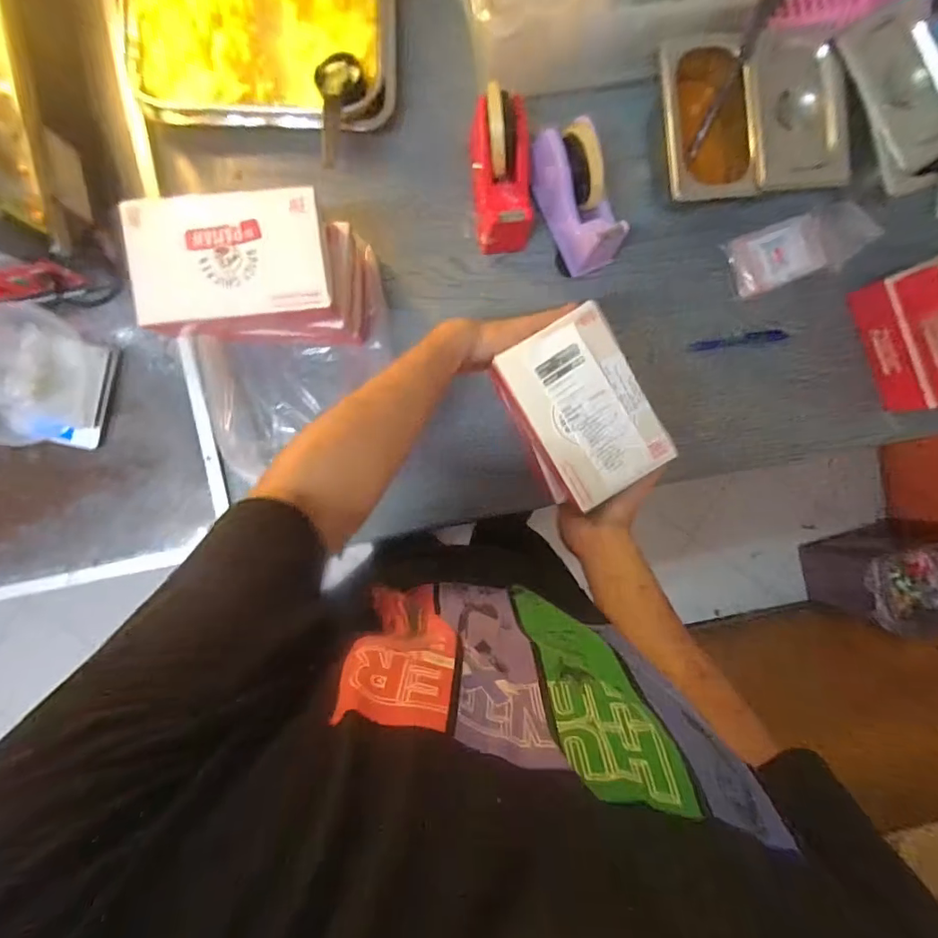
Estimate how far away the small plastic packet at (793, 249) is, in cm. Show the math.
Edge pixels: (731, 271), (877, 222)
Real span: about 20.4 cm
Span in pixels = sqrt((877 - 731)^2 + (271 - 222)^2) = 154 px
Focal length: about 510 px
Depth = focal length * real span / span in pixels = 510 * 20.4 / 154 = 67.6 cm
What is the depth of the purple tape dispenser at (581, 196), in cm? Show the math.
Edge pixels: (550, 127), (598, 270)
Real span: about 18.4 cm
Span in pixels = sqrt((598 - 550)^2 + (270 - 127)^2) = 151 px
Depth = focal length * real span / span in pixels = 510 * 18.4 / 151 = 62.1 cm
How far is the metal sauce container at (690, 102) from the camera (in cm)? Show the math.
Edge pixels: (698, 35), (714, 200)
Real span: about 19.9 cm
Span in pixels = sqrt((714 - 698)^2 + (200 - 35)^2) = 166 px
Depth = focal length * real span / span in pixels = 510 * 19.9 / 166 = 61.1 cm
